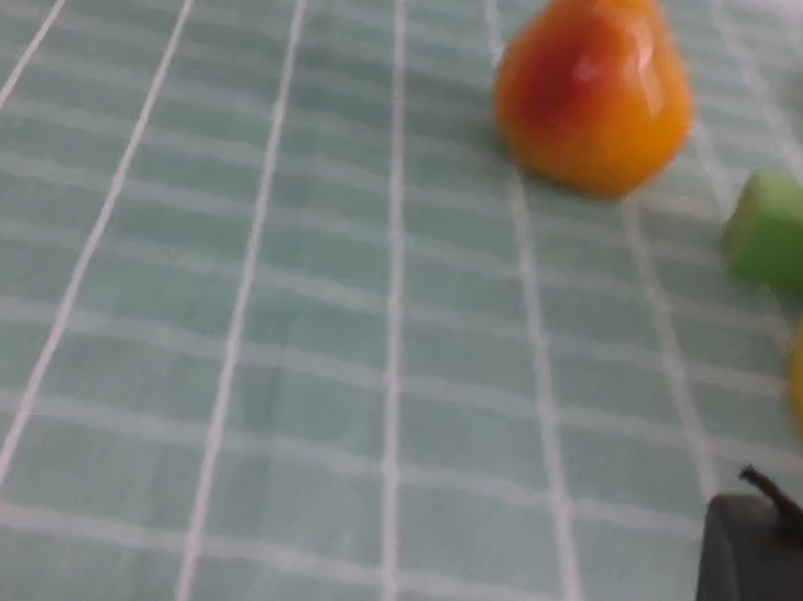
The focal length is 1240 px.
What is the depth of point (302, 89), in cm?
48.7
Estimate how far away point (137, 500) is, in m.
0.294
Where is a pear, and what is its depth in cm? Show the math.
Location: (595, 87)
Endpoints: (531, 171), (664, 17)
Span in the image = √((664 - 531)² + (171 - 17)²) = 203 px
True span ≈ 7.3 cm
Depth = focal length · true span / span in the image = 1240 · 7.3 / 203 = 44.6 cm
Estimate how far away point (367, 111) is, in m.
0.486
